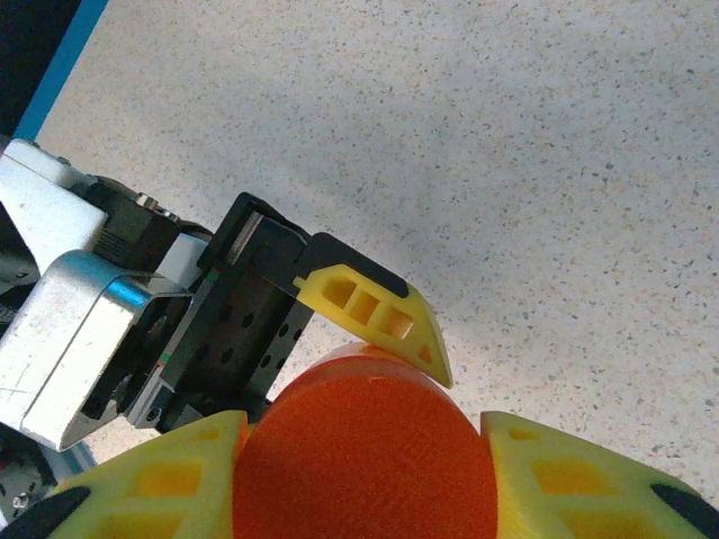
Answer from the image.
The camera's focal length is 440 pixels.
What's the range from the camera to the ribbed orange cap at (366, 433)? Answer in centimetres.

~7.3 centimetres

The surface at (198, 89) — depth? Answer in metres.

~0.446 metres

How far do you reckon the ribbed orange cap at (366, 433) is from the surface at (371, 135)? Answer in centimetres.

~30.6 centimetres

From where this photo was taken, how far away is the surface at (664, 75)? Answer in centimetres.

~26.6 centimetres

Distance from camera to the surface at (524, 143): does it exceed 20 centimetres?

Yes

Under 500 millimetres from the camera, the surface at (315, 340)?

Yes

